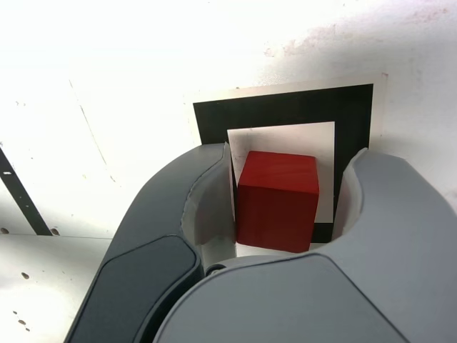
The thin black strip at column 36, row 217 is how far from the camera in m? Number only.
0.255

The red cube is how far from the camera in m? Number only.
0.135

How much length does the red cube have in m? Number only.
0.055

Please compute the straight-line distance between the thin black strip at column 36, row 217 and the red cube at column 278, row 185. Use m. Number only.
0.237

